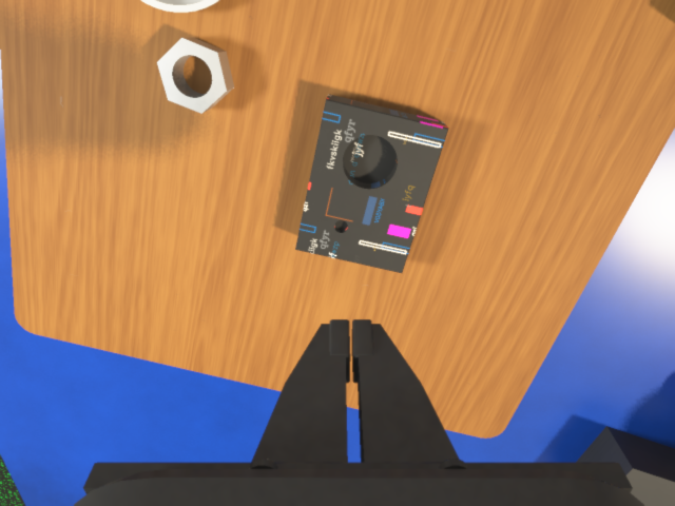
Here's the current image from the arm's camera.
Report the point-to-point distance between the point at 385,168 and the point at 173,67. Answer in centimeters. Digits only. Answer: 9.8
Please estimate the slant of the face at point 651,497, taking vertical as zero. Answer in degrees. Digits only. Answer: 90
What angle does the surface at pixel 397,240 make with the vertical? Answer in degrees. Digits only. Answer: 90
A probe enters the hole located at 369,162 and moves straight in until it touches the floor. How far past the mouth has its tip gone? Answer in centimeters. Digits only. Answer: 0.8
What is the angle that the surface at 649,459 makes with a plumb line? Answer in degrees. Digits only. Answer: 0
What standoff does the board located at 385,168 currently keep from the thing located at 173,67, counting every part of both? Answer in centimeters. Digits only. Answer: 4.1
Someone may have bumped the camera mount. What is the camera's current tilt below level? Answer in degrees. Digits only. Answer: 64
